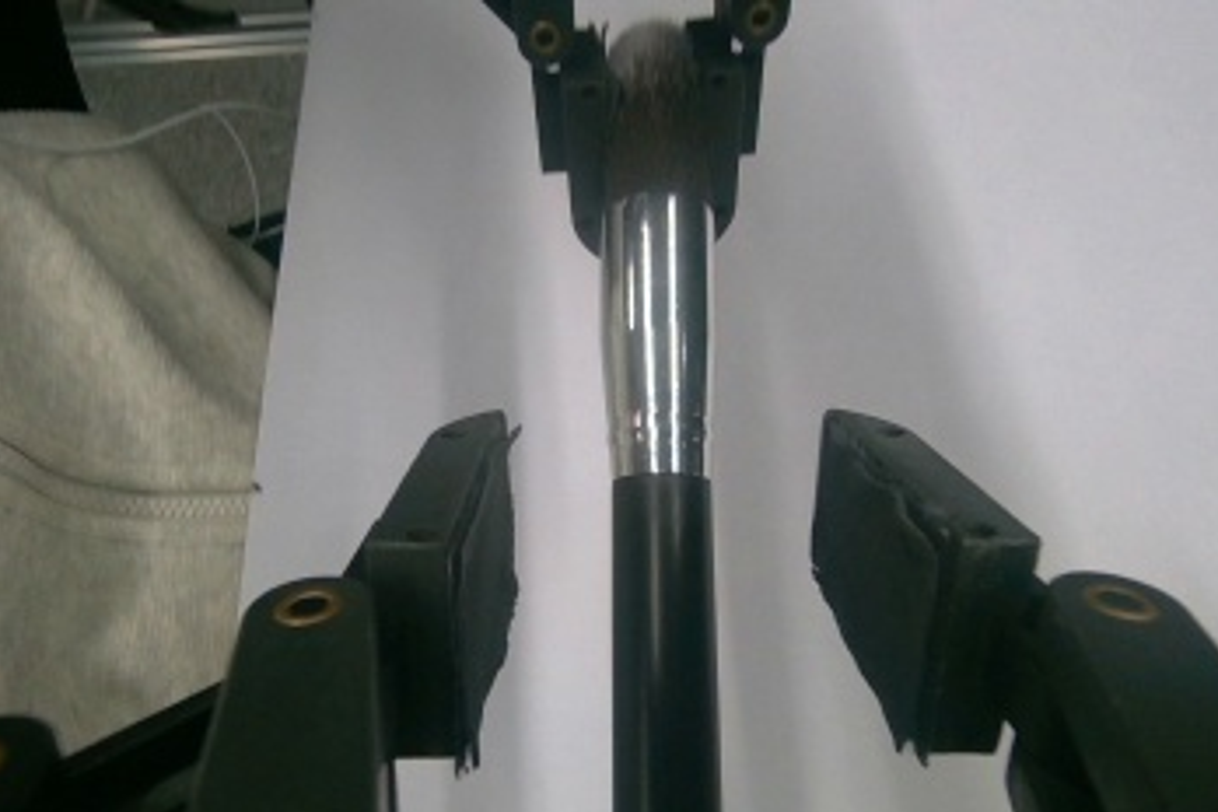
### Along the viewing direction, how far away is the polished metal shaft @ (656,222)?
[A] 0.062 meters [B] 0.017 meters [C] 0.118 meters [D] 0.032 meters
C

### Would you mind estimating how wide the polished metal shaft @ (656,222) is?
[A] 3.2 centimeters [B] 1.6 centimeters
B

